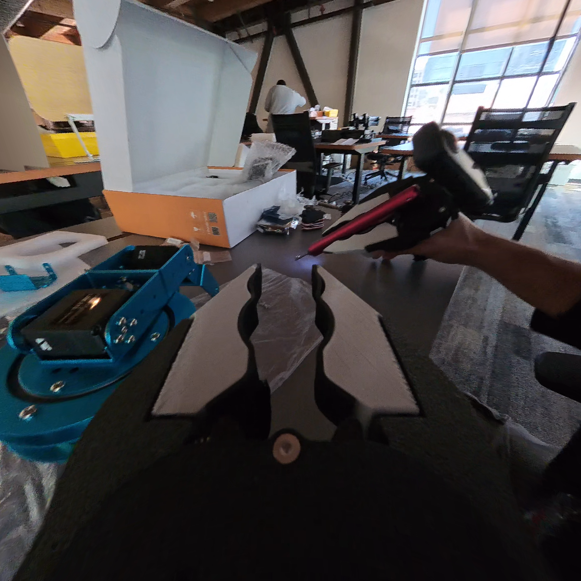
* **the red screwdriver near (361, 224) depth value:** 0.317 m
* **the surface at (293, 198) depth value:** 0.577 m
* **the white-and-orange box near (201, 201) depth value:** 0.411 m
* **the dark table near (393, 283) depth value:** 0.343 m
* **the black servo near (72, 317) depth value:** 0.138 m
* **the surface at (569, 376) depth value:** 0.302 m
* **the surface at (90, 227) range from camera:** 0.559 m
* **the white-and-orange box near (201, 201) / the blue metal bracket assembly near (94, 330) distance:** 0.331 m
